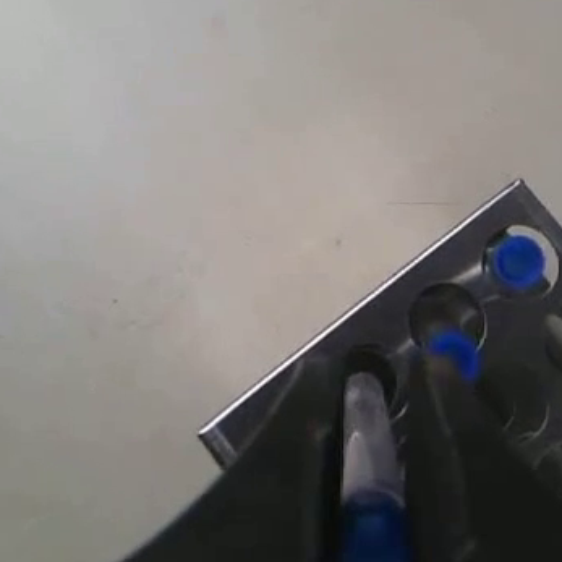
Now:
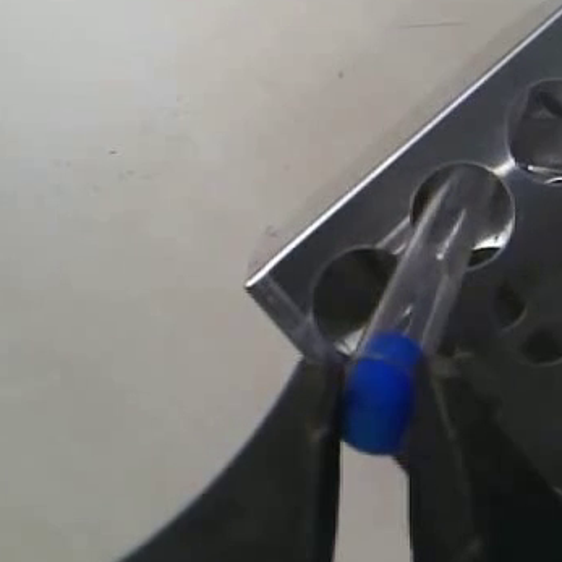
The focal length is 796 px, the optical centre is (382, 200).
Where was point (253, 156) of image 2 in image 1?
[248, 313]
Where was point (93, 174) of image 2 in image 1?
[95, 321]
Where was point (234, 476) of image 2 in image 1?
on the gripper
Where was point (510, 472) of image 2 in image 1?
on the gripper
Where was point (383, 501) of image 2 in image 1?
out of view
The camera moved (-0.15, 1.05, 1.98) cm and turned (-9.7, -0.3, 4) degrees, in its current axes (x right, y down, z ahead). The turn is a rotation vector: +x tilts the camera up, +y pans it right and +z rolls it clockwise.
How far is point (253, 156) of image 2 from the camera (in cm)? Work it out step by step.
In image 1: (248, 313)
Lens distortion: small
With the camera's turn undone = (248, 313) rotated by (9.7, 0.3, -4) degrees = (257, 186)
Disparity in y = 186 - 156 = 30 px
Pixels from centre = 186 - 200 = -14 px
Depth = (focal length · move down - pixels from centre · move ahead) / disparity = (796 · 1.05 - (-14) · 1.98) / 30 = (835.8 - (-27.72)) / 30 = 863.52 / 30 = 28.8 cm
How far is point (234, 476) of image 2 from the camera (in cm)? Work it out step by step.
In image 1: it moves with the camera, so can't triangulate
Depth ≈ 8.3 cm
